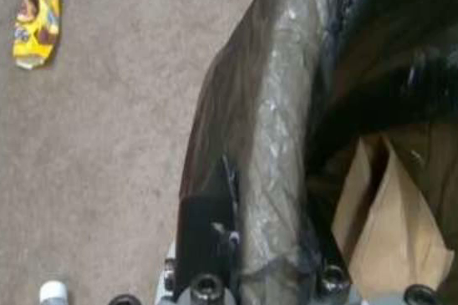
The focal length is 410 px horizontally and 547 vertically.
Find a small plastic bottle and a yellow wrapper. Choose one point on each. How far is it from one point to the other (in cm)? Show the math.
Small plastic bottle: at (53, 295), depth ~ 50.3 cm
Yellow wrapper: at (37, 30), depth ~ 69.3 cm
Gap in the image plane ~ 31.3 cm
Depth gap = 69.3 - 50.3 = 19.0 cm
Total distance = sqrt(gap in the image plane**2 + depth gap**2) = sqrt(31.3**2 + 19.0**2) = 36.6 cm
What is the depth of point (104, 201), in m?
0.579
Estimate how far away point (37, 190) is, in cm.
58.5
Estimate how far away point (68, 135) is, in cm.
62.7
